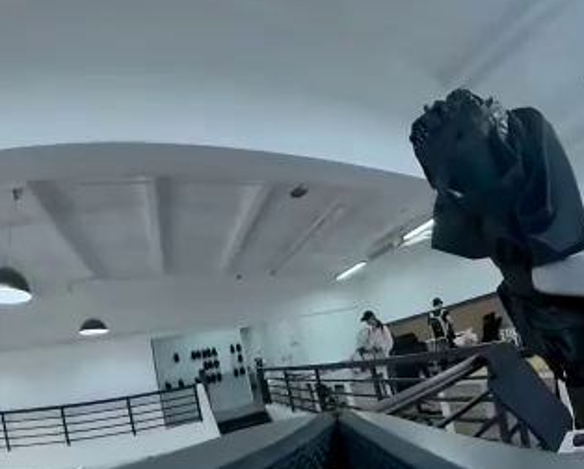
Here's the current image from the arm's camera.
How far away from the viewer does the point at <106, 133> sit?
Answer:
The camera is 102.5 cm from the point at <106, 133>.
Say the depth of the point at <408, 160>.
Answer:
About 175.4 cm from the camera.
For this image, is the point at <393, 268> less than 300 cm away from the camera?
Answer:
no
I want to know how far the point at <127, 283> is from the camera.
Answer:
I'd estimate 563.1 cm.
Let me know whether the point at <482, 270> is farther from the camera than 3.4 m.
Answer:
yes
